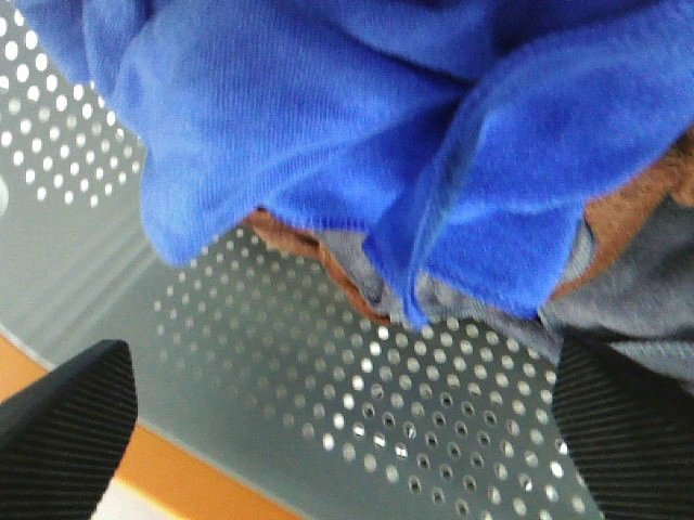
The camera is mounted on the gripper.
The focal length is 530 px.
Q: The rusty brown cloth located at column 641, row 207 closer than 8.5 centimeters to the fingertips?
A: no
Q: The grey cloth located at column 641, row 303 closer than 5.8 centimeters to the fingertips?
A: no
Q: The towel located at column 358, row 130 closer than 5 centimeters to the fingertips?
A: no
